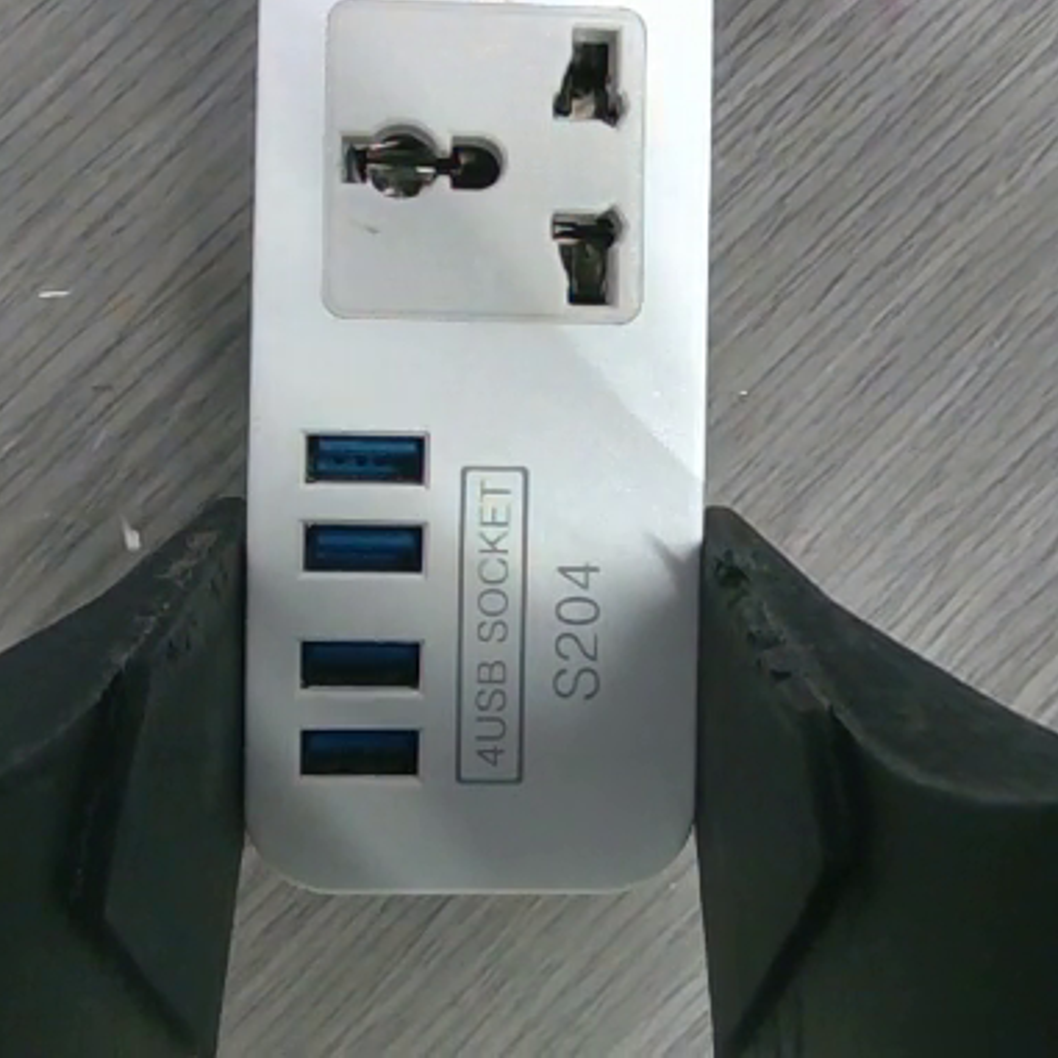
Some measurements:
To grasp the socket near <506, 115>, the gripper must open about 0.034 metres.
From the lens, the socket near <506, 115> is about 0.126 metres away.
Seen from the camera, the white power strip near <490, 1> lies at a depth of 0.125 metres.
